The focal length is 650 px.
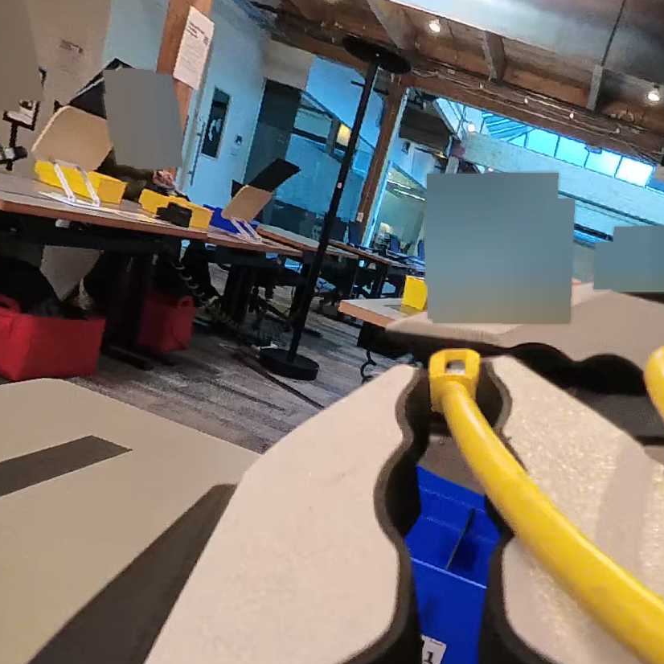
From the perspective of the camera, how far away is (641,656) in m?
0.057

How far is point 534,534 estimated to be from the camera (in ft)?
0.244

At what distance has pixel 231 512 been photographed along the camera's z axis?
0.090 m

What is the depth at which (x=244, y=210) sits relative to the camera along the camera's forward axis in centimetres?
396.0

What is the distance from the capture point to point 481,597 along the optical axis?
40.5 centimetres
